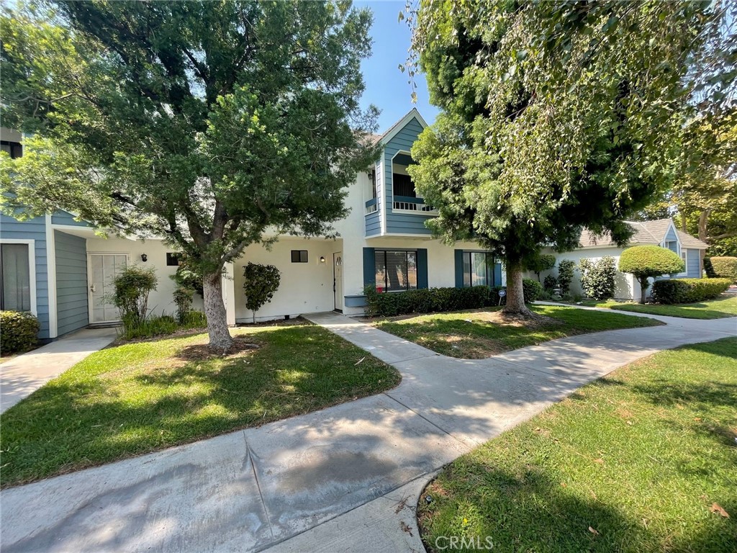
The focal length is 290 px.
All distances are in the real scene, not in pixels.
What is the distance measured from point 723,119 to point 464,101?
575 cm

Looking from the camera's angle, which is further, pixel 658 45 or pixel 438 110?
pixel 438 110

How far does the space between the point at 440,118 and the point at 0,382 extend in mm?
10690

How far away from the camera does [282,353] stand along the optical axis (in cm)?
606

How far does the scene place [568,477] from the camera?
252 cm

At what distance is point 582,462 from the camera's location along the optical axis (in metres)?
2.72

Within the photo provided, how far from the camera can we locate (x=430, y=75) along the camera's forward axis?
27.5 feet

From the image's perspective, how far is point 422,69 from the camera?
8383 millimetres

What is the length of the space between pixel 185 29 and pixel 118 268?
810 cm

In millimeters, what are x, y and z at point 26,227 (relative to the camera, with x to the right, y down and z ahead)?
(-8287, -1196, 7152)

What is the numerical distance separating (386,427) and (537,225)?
227 inches

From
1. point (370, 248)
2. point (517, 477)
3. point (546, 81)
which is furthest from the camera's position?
point (370, 248)

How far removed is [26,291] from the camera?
23.8ft

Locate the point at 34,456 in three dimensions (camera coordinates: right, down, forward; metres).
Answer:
(-3.25, 1.76, 2.87)

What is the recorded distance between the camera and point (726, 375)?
4.89 metres

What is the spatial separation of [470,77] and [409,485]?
8425 mm

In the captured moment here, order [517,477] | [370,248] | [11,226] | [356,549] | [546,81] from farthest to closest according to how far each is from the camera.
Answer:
1. [370,248]
2. [11,226]
3. [546,81]
4. [517,477]
5. [356,549]

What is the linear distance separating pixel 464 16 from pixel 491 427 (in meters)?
5.05

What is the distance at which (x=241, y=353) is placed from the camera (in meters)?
6.13

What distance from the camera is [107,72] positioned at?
13.9 feet

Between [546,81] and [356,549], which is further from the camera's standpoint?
[546,81]

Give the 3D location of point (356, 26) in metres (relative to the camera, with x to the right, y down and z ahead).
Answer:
(-0.22, -4.57, 5.39)

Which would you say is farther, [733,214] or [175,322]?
[733,214]
